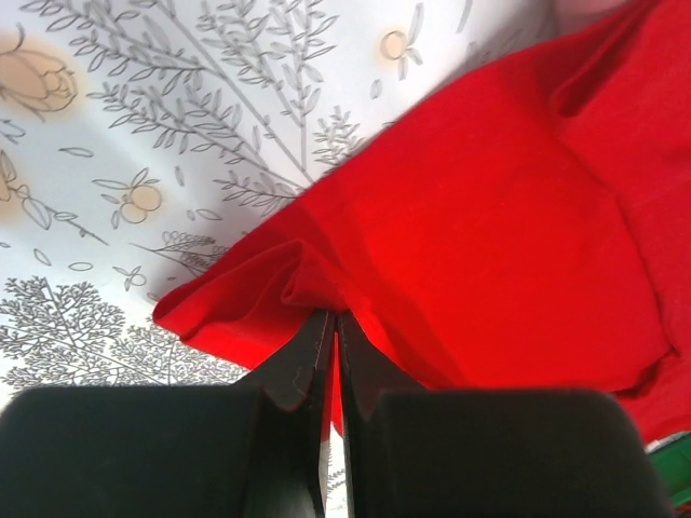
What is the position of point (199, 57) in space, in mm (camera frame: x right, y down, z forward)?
(-40, -60, 123)

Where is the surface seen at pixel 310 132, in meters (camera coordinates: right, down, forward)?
(-0.009, -0.046, 0.147)

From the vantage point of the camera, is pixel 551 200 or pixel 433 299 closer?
pixel 551 200

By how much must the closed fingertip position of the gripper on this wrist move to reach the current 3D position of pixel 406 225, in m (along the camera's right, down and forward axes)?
(0.032, -0.035, 0.036)

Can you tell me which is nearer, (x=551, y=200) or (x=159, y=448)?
(x=159, y=448)

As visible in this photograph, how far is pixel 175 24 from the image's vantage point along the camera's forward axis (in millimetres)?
116

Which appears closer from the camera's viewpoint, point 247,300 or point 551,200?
point 247,300

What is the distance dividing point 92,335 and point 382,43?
158 mm

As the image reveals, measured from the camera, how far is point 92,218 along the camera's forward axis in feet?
0.469

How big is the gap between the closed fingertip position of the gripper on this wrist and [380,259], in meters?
0.053

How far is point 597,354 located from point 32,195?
1.196ft

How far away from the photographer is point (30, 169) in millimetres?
128

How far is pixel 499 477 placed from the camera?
1.18 inches

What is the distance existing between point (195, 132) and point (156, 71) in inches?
0.81

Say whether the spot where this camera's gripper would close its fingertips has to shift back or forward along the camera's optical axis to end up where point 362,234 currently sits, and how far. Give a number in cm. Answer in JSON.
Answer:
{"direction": "forward", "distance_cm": 3.2}

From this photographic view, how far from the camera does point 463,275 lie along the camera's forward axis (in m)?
0.218

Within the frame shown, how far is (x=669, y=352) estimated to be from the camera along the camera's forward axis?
36.1 cm

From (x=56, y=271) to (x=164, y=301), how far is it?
0.127 ft

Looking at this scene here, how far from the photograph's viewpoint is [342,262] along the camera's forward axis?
18.8cm

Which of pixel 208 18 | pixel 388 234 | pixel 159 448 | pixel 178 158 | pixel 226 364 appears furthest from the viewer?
pixel 226 364

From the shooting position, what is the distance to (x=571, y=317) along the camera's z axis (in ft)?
0.909

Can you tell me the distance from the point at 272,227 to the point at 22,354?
11.4 centimetres

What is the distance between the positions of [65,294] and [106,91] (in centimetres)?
8.0

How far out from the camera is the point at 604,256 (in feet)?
0.799

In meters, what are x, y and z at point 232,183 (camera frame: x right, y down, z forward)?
(-0.037, -0.028, 0.151)

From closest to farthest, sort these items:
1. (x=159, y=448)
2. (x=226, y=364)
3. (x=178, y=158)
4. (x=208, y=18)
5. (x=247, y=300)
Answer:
1. (x=159, y=448)
2. (x=208, y=18)
3. (x=178, y=158)
4. (x=247, y=300)
5. (x=226, y=364)

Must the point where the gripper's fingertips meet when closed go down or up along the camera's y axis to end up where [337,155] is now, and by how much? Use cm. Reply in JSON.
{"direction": "up", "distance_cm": 5.7}
